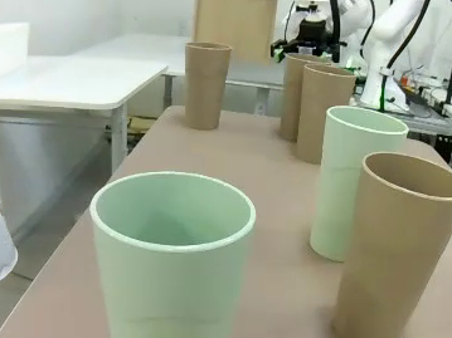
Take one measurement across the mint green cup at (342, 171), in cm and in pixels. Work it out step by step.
Actual span ≈ 16.0 cm
Opposite edges: (311, 235), (373, 111)
Apparent span = sqrt((373 - 311)^2 + (235 - 111)^2) = 139 px
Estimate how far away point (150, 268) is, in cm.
20.8
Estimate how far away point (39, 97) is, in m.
1.032
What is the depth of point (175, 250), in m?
0.203
